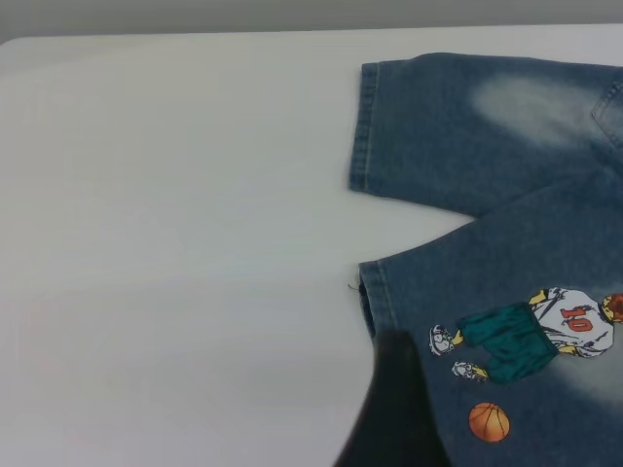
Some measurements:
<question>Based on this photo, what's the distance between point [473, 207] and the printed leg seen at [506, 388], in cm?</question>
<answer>Approximately 17.1 centimeters</answer>
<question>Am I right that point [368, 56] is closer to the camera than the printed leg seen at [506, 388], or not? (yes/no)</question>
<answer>No</answer>
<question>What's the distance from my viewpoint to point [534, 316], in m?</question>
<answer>Approximately 0.476 meters</answer>
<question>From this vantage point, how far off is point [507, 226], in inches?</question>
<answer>Approximately 20.5 inches</answer>
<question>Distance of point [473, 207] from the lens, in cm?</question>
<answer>Approximately 54.2 centimeters</answer>
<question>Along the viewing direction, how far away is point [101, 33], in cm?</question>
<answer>Approximately 73.9 centimeters</answer>
